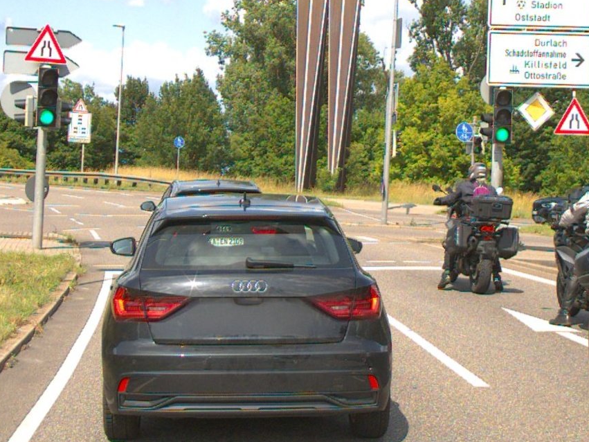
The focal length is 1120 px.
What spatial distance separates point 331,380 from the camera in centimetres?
632

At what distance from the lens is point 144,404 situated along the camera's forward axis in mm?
6147

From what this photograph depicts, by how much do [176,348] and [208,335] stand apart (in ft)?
0.62

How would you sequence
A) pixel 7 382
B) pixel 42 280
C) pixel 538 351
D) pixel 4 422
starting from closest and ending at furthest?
1. pixel 4 422
2. pixel 7 382
3. pixel 538 351
4. pixel 42 280

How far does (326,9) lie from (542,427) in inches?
2321

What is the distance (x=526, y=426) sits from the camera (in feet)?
23.2

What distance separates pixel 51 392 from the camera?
8055 mm

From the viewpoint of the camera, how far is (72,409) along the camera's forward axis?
7464 mm

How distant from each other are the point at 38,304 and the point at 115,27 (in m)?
48.6

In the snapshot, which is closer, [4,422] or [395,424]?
[395,424]

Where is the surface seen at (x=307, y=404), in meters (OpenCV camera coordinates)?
(0.07, 0.96, 6.18)

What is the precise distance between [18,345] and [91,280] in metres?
7.04

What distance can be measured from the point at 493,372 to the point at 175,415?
3777mm

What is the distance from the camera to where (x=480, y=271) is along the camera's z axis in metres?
15.1

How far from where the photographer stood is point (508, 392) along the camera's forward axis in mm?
8270

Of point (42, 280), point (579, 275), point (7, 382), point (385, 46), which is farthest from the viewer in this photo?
point (385, 46)

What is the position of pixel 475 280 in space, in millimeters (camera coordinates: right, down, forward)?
(2447, 768, 15277)

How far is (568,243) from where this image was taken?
12.6 m

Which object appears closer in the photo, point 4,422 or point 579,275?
point 4,422

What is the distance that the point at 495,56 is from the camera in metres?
23.7

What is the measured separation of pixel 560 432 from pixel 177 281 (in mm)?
2595

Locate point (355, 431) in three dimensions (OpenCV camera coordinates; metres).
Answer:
(0.34, 1.12, 6.29)

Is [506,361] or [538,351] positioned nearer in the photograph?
[506,361]
